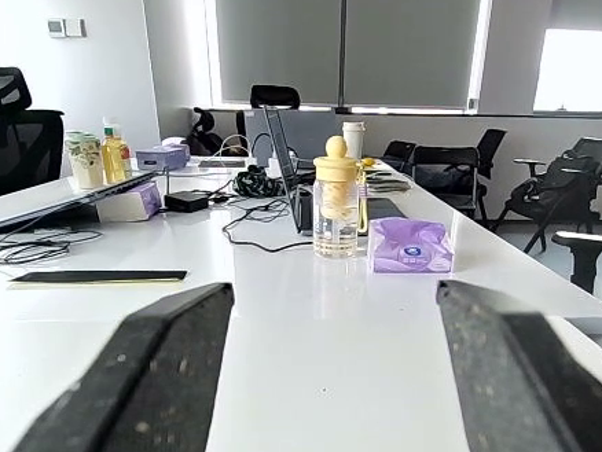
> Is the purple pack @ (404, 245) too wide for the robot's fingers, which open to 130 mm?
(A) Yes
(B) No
B
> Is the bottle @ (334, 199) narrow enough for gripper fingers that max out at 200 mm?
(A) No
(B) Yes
B
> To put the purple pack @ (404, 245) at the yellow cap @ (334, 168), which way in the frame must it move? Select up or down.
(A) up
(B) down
A
